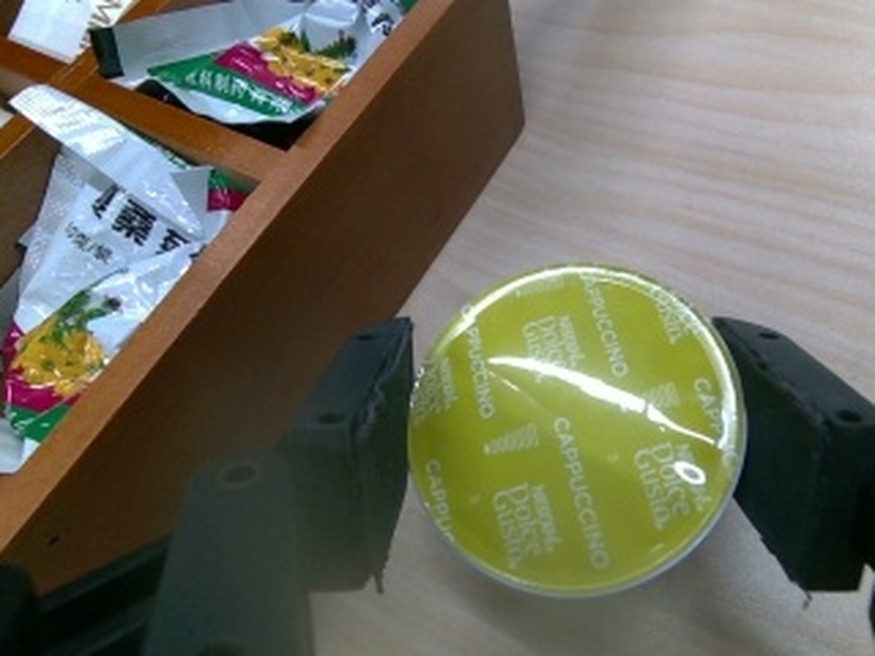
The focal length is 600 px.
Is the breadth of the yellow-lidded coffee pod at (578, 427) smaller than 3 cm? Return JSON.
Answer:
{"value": false}
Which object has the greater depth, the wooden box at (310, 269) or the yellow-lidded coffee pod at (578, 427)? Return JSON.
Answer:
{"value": "wooden box"}
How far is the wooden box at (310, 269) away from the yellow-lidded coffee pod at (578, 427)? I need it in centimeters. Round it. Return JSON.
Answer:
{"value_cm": 6}
